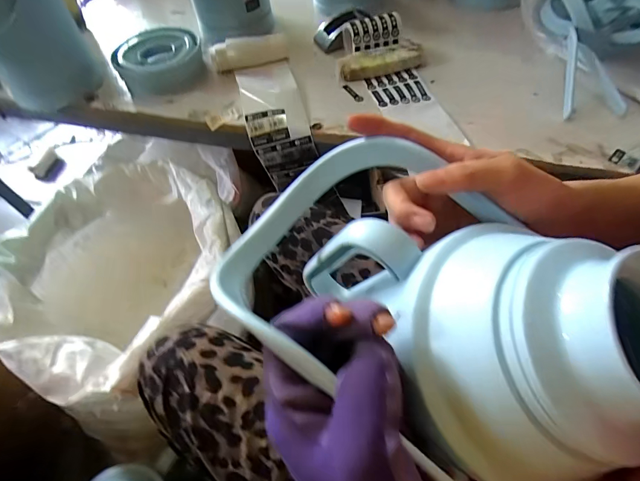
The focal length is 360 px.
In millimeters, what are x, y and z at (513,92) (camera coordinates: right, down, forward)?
(319, -243, 597)

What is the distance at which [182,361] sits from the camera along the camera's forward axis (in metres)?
0.38

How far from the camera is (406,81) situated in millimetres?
615

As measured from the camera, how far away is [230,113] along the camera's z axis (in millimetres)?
598

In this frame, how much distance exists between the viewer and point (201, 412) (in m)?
0.36

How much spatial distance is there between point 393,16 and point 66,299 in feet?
2.54

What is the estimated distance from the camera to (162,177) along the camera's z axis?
0.64m

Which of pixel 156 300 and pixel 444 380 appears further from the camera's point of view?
pixel 156 300

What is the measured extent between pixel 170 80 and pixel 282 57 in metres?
0.20

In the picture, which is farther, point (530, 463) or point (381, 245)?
point (381, 245)

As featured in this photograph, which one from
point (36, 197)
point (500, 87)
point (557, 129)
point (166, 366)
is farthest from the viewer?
point (36, 197)

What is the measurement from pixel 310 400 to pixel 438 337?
0.07 metres

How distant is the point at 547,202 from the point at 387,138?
11.8 centimetres

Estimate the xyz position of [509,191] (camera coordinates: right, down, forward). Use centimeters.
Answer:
(12.6, -3.3, 24.2)

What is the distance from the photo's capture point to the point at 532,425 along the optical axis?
0.529 ft

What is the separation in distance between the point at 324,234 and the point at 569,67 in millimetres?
462

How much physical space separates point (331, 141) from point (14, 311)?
0.49 meters

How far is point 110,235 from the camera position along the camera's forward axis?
0.68 meters

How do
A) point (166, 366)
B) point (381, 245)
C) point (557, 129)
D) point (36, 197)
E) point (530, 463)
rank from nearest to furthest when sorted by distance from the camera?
point (530, 463) < point (381, 245) < point (166, 366) < point (557, 129) < point (36, 197)

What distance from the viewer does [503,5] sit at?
0.73 metres

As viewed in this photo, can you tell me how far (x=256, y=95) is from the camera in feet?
2.01

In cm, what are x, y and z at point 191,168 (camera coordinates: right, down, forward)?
(-36.9, -20.6, 104.2)

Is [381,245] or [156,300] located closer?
[381,245]
